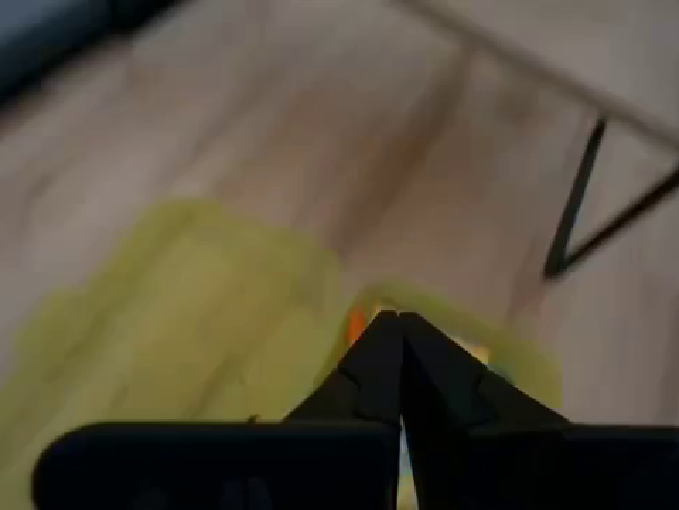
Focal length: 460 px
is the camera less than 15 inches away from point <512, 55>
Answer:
Yep
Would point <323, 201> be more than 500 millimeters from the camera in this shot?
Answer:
Nope
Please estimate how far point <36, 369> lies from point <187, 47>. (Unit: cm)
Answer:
28.3
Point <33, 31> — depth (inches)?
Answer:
14.0
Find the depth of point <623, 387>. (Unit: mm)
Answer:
311
